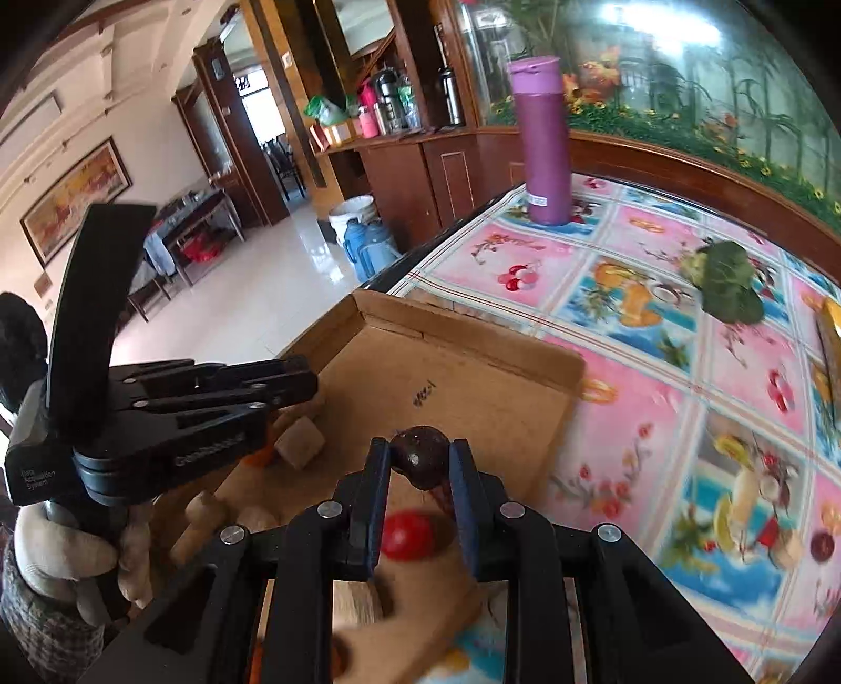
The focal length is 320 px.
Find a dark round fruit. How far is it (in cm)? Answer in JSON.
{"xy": [420, 455], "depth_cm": 12.5}
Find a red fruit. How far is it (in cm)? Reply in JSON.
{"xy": [407, 534], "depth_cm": 14.5}
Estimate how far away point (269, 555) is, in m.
0.060
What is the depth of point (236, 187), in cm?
294.3
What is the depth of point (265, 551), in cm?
6.2
